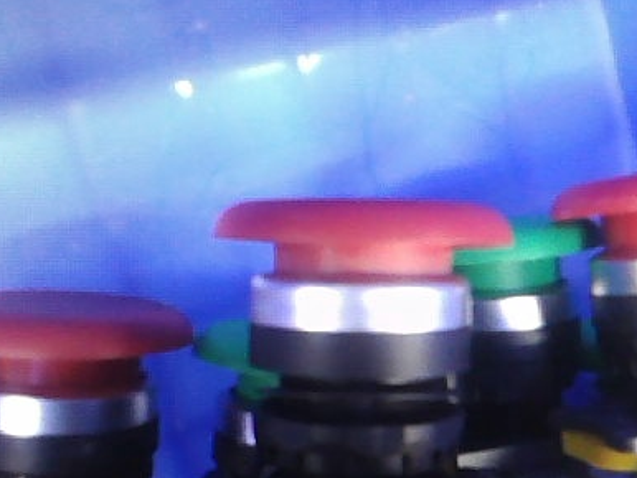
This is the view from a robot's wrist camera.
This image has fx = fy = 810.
The estimated depth of the red mushroom-head button near 342,238 from the camera is 3.7 inches.
The estimate for the length of the red mushroom-head button near 342,238 is 1.4 inches.
